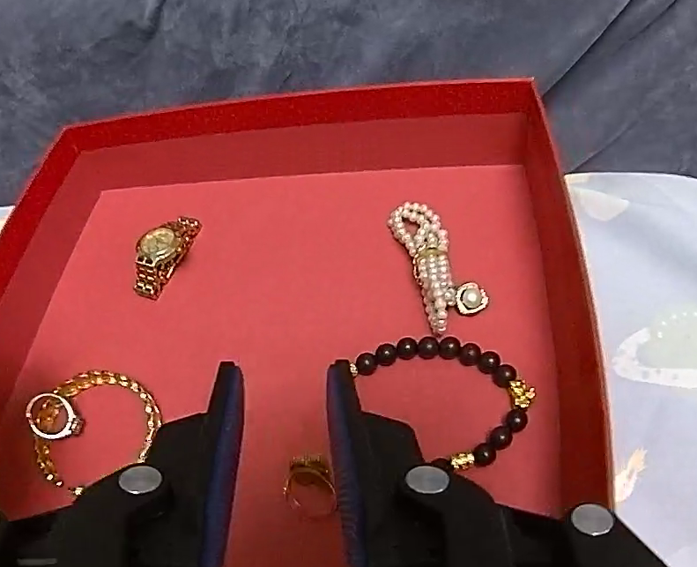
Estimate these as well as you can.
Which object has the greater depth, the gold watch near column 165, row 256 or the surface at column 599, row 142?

The surface at column 599, row 142.

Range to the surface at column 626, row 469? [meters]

0.163 meters.

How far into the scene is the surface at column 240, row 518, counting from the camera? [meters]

0.176 meters.

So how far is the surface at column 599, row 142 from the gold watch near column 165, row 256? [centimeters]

59.8 centimeters.

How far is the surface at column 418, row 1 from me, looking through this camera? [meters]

0.575 meters.

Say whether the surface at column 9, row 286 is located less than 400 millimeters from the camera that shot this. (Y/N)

Y.

